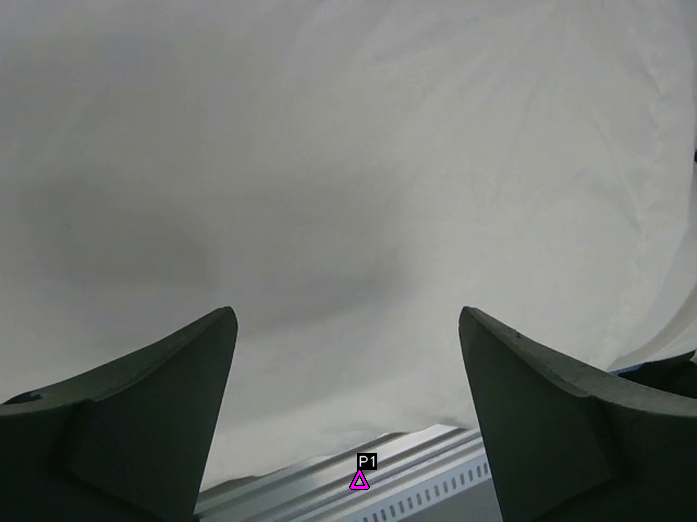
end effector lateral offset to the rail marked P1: Right 21 mm.
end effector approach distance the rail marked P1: 31 mm.
